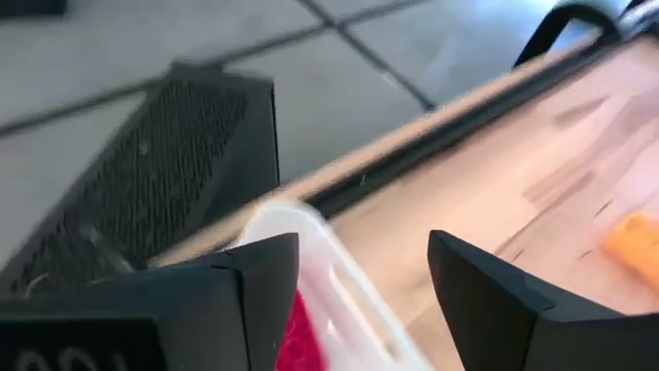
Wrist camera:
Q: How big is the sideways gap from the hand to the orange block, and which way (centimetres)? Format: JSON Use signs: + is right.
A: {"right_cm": 22.9}
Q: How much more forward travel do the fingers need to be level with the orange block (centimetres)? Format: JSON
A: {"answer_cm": 13.9}
